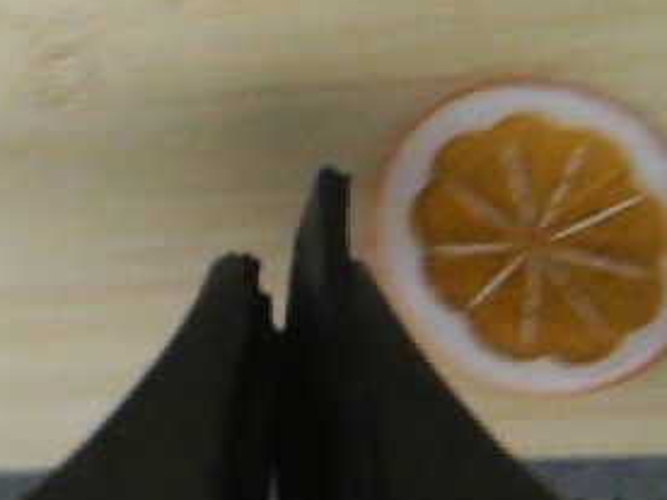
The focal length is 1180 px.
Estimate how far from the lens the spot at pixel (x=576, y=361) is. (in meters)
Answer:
0.223 m
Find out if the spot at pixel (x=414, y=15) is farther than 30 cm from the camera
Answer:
nope
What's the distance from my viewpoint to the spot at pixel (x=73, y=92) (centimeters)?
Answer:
23.1 cm
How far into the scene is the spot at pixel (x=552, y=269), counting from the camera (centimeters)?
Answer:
22.1 cm
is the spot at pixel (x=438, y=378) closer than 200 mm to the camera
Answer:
yep
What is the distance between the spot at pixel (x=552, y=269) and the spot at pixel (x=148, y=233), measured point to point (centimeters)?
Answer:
7.7 cm
